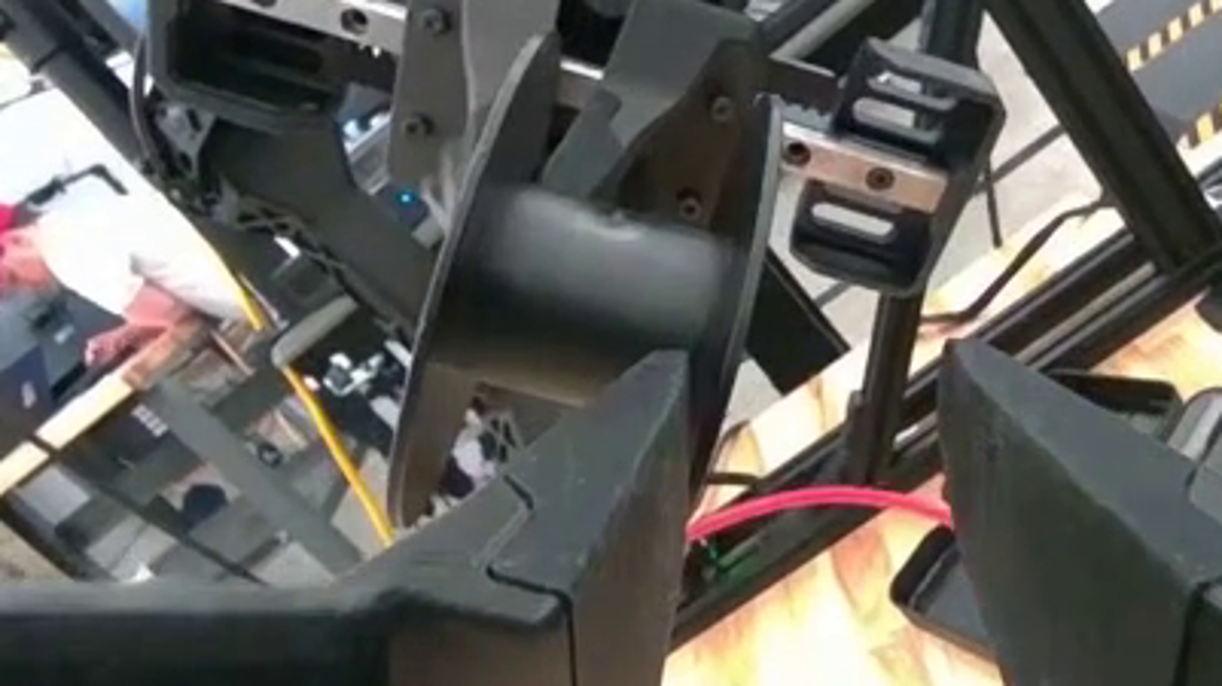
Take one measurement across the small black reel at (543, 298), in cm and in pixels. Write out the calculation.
Real span ≈ 3.8 cm
Edge pixels: (436, 267), (743, 358)
Span in pixels = √((743 - 436)² + (358 - 267)²) = 320 px
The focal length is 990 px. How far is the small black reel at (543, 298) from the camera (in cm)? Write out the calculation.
Depth = focal length · real span / span in pixels = 990 · 3.8 / 320 = 11.8 cm
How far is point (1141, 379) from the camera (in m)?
0.50
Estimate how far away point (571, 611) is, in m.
0.05
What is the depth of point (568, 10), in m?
0.20
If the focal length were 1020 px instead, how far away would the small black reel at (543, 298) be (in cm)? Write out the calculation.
Depth = focal length · real span / span in pixels = 1020 · 3.8 / 320 = 12.1 cm
